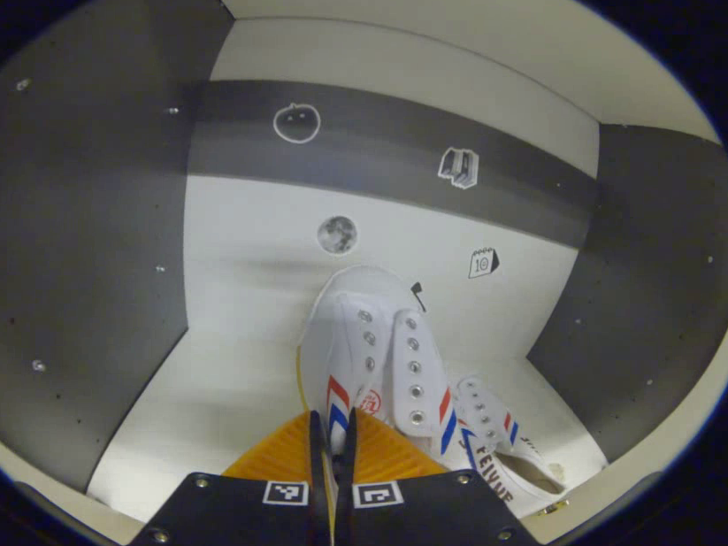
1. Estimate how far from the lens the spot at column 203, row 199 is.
The spot at column 203, row 199 sits about 215 millimetres away.
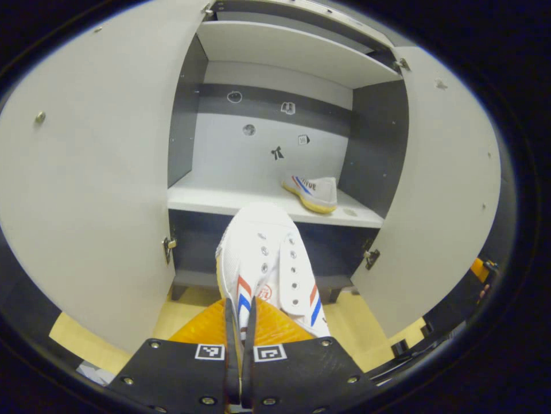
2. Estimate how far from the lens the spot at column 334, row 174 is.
The spot at column 334, row 174 sits about 603 millimetres away.
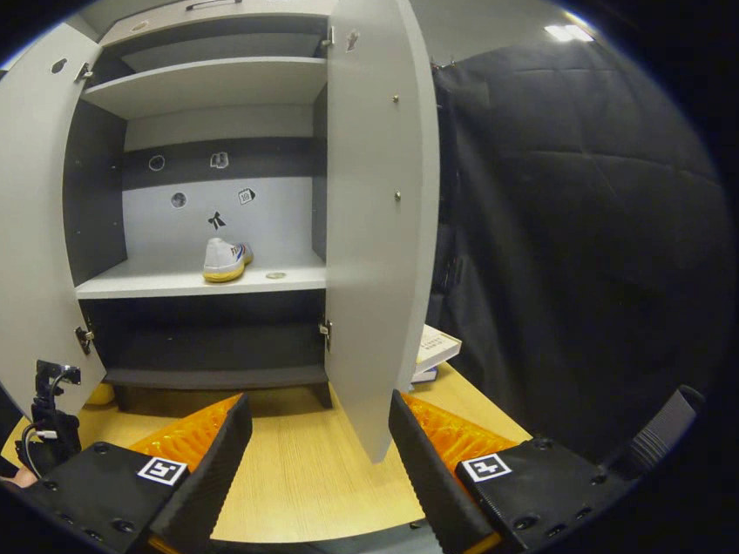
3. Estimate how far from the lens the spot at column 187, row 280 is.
The spot at column 187, row 280 sits about 386 millimetres away.
